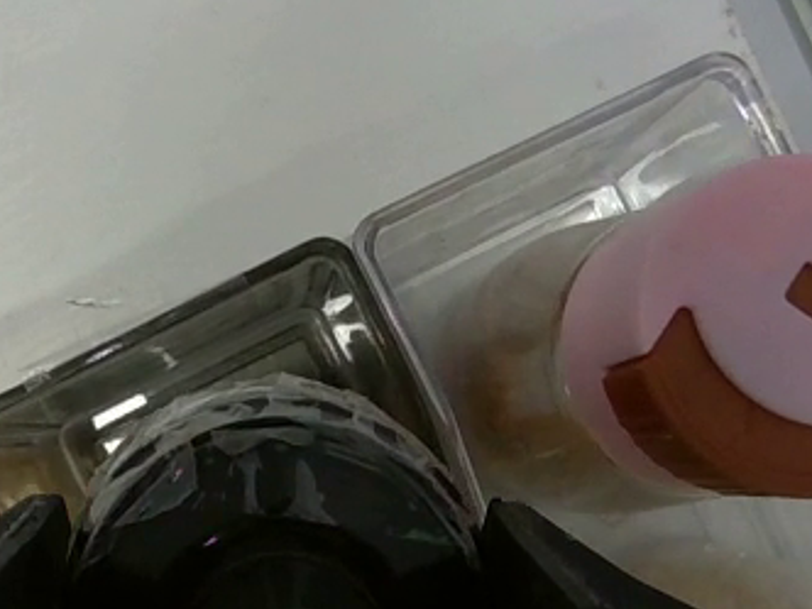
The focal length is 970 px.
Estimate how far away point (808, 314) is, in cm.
12.5
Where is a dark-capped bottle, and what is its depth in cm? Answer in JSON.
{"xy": [262, 536], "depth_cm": 11.0}
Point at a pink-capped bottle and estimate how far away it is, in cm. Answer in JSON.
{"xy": [771, 328], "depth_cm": 12.5}
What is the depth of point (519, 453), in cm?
21.4
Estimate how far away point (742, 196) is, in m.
0.126
